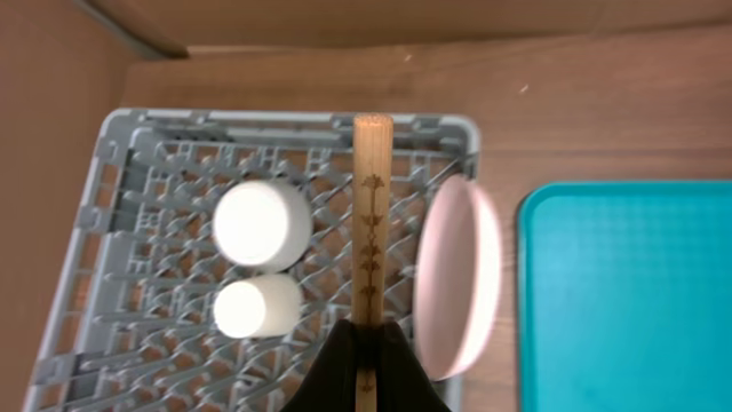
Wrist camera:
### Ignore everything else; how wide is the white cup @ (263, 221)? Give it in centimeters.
I'd say 11.3 centimeters.

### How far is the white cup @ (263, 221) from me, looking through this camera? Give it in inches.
Somewhere near 16.5 inches.

